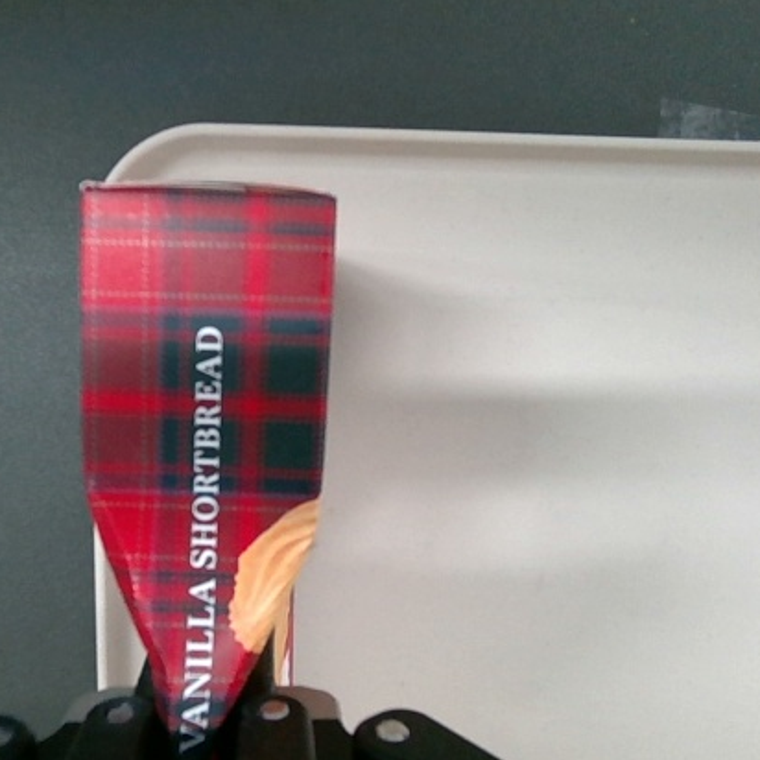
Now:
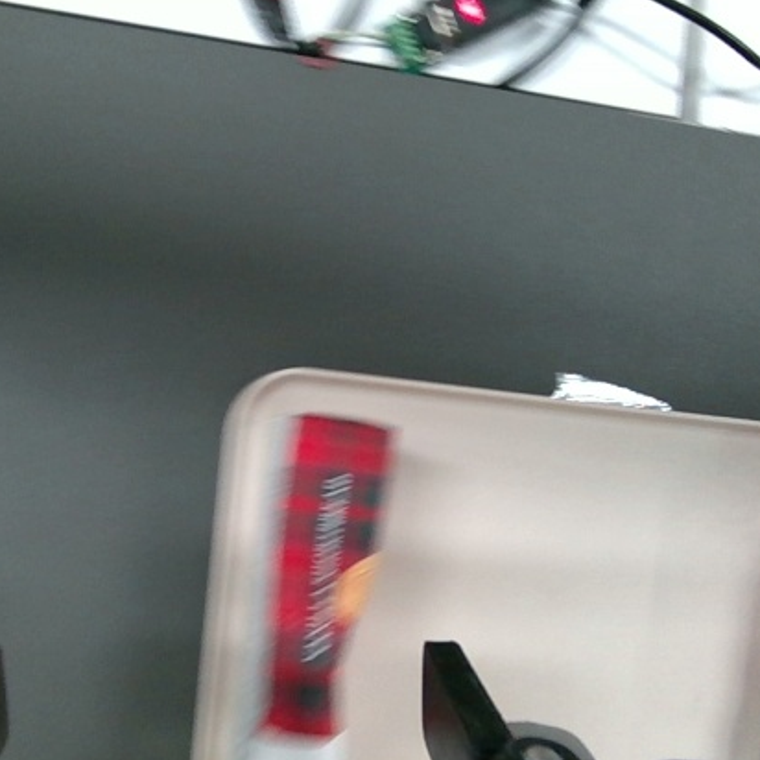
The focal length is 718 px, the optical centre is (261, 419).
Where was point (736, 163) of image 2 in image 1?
out of view
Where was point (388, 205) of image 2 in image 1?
out of view
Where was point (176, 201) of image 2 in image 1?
out of view
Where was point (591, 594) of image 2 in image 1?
[713, 471]
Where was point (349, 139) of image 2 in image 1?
out of view
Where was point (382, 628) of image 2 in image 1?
[374, 546]
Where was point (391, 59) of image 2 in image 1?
out of view
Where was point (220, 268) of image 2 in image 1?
out of view
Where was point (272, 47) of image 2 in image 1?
out of view
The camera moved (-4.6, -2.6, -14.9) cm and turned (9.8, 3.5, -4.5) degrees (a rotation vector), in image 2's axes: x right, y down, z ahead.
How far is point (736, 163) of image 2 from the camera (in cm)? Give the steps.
Match in image 1: out of view, so can't triangulate
Depth ~ 41.6 cm
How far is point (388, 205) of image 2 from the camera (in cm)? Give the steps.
Match in image 1: out of view, so can't triangulate
Depth ~ 38.9 cm
